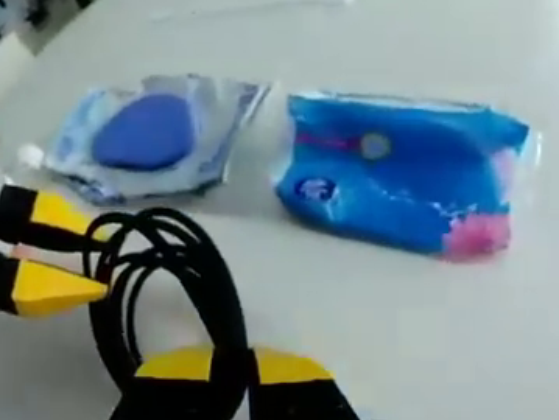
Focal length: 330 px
**Question:** Depth to point (293,218), please. (in centimetres) Round it. Digits only.
**Answer:** 19

**Question:** Figure out whether point (273,218) or point (433,206) is nearer the camera.
**Answer:** point (433,206)

**Question:** What's the depth to the blue wipes pack at (404,170), in centimetres? Round it. Digits only.
**Answer:** 17

**Question:** Depth reading at point (38,206), in centimetres? Round it. Digits only.
**Answer:** 13

